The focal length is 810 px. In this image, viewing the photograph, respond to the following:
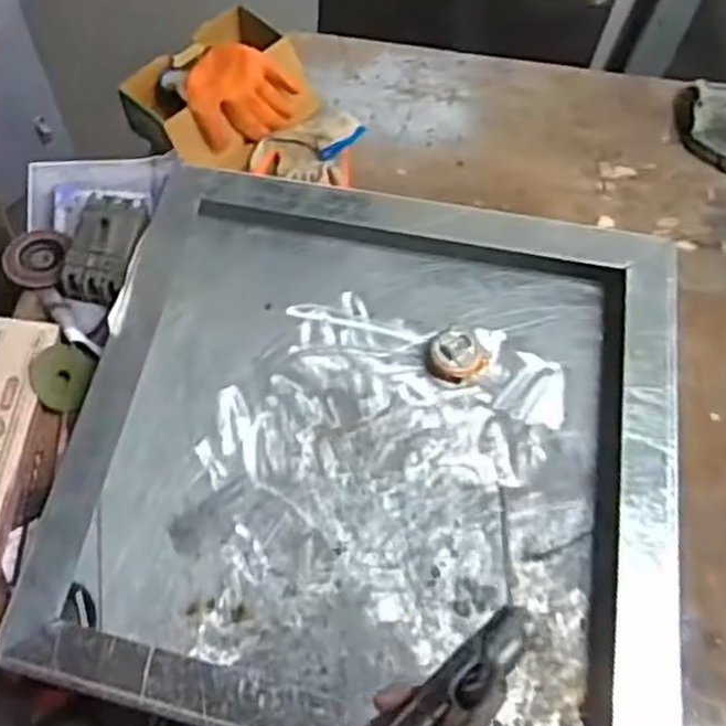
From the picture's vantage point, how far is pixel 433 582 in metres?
0.876

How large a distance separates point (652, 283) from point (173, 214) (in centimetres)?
55.9

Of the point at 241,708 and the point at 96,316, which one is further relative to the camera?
the point at 96,316

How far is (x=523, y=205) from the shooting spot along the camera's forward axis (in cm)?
109.7

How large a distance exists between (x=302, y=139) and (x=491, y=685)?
790 millimetres

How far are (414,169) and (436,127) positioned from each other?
81mm

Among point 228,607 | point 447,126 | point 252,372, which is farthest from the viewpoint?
point 447,126

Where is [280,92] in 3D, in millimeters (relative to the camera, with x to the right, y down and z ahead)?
(-115, -380, 1097)

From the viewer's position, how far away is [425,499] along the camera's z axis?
0.907 meters

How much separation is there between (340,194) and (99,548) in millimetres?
496

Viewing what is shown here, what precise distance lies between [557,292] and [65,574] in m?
0.630

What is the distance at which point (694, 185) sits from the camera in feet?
3.671

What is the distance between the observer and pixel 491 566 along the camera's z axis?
882 mm

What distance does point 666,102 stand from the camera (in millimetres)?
1172

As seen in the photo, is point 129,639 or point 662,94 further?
point 662,94

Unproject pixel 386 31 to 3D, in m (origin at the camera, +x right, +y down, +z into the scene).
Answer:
(0.043, -0.629, 1.501)

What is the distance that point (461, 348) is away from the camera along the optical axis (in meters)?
0.951

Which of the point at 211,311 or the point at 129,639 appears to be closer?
the point at 129,639

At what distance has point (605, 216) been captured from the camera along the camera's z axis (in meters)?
1.097

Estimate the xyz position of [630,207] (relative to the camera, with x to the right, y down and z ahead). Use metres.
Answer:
(0.339, -0.207, 1.106)

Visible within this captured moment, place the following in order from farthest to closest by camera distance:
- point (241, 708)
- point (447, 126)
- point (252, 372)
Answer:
point (447, 126) → point (252, 372) → point (241, 708)

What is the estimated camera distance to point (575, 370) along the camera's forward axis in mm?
990

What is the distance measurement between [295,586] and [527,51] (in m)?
1.066
